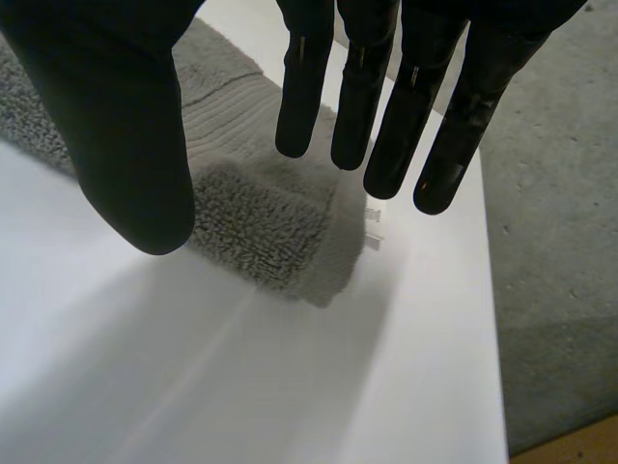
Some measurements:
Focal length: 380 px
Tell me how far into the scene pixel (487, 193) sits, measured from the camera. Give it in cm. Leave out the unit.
64.6
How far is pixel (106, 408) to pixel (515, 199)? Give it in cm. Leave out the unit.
67.2
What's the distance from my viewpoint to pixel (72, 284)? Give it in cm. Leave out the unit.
12.8
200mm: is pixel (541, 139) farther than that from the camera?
yes
